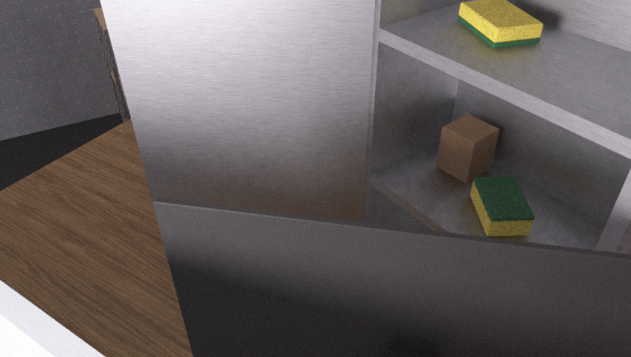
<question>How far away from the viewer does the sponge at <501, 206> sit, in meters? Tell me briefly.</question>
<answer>0.705 m from the camera.</answer>
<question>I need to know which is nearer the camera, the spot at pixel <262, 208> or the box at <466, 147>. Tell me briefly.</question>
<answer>The box at <466, 147>, by the look of it.</answer>
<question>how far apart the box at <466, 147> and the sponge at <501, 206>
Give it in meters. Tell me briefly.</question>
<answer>Close to 0.109 m.</answer>
